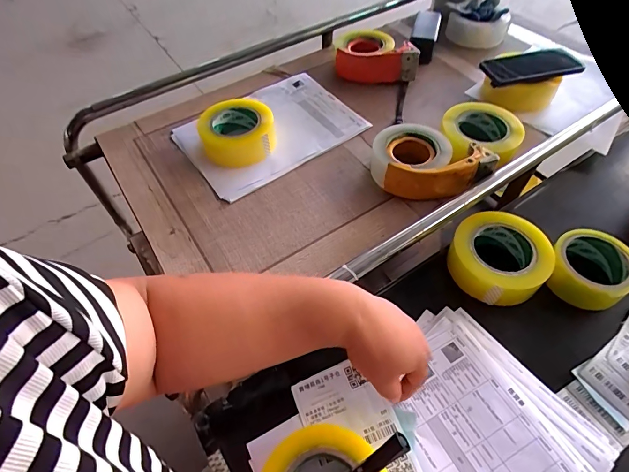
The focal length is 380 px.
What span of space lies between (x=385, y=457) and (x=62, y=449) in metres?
0.260

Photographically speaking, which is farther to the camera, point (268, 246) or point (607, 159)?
point (607, 159)

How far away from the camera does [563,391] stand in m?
0.426

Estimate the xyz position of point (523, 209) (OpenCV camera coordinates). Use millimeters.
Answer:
(335, -42, 602)

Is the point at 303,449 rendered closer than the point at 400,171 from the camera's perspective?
Yes

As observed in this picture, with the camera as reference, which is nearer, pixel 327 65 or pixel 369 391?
pixel 369 391

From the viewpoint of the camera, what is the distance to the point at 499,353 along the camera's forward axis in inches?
17.77

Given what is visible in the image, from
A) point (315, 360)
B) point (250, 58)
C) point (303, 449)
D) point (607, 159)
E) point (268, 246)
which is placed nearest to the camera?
point (303, 449)

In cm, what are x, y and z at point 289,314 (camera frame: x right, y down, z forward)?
(-2.2, 7.0, 33.3)

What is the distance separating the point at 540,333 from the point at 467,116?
0.360 meters

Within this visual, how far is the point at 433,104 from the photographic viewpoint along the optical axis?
69.8 centimetres

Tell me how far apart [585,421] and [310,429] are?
29.8 centimetres

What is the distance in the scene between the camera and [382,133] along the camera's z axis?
1.937 ft

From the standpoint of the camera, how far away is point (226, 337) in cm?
33.4

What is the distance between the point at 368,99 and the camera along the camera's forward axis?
77.2 centimetres

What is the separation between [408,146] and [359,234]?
0.174m

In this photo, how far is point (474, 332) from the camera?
0.467 meters

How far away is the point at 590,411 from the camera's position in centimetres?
41.3

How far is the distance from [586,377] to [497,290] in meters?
0.134

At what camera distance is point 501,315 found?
0.493 m

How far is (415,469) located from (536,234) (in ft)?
1.051

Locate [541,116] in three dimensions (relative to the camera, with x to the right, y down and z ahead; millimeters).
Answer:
(425, -225, 704)

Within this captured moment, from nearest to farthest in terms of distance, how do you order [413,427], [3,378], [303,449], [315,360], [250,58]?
[3,378] → [303,449] → [413,427] → [315,360] → [250,58]
